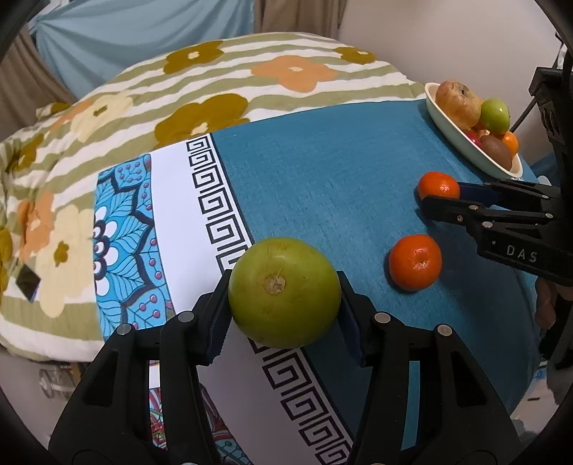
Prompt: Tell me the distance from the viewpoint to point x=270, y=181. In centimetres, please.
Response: Approx. 16.8 centimetres.

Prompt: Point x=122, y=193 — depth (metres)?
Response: Approx. 0.154 metres.

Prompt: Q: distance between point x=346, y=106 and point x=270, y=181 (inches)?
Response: Approx. 5.9 inches.

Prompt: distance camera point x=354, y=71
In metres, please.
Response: Approx. 0.660 metres.

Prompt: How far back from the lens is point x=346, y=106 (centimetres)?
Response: Approx. 23.3 centimetres.

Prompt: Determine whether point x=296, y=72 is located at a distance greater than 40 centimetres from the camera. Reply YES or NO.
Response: YES.

